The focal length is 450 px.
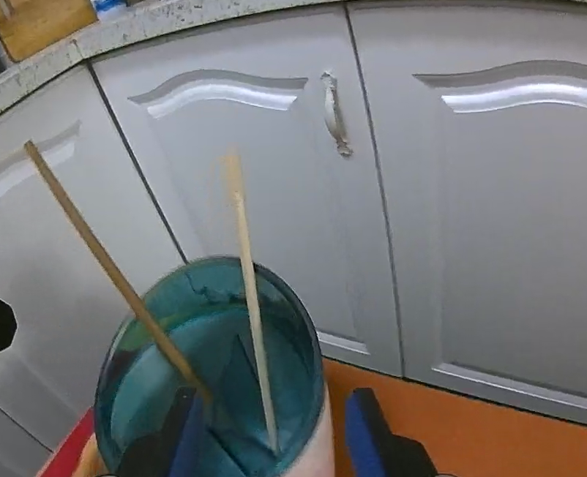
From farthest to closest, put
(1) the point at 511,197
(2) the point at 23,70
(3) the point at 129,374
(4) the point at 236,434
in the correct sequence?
(2) the point at 23,70, (1) the point at 511,197, (3) the point at 129,374, (4) the point at 236,434

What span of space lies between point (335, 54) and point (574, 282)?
1.284ft

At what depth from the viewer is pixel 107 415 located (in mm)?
204

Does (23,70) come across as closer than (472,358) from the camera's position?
Yes

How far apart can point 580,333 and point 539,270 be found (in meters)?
0.12

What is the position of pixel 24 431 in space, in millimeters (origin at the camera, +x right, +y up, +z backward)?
(-455, -318, -614)

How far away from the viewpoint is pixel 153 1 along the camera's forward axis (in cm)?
63.5

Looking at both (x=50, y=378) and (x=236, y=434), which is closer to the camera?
(x=236, y=434)

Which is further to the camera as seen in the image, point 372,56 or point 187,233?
point 187,233

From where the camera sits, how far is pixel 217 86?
57.4 centimetres

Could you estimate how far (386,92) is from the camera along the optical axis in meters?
0.47

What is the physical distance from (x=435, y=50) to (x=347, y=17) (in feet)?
0.32

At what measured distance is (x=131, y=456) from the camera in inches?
3.30

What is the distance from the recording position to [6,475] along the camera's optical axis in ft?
1.90

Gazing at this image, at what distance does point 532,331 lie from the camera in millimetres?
571

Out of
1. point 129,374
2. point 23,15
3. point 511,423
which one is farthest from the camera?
point 23,15

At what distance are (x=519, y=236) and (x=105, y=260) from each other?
1.505 ft

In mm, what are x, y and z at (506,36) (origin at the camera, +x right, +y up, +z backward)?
(199, 192, -358)

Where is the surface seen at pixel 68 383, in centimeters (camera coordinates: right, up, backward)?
(-39.7, -25.0, -69.5)

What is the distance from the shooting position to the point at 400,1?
38.9 centimetres

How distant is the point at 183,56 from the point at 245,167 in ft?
0.61

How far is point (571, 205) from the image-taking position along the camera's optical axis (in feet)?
1.41

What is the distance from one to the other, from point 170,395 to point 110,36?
0.53m
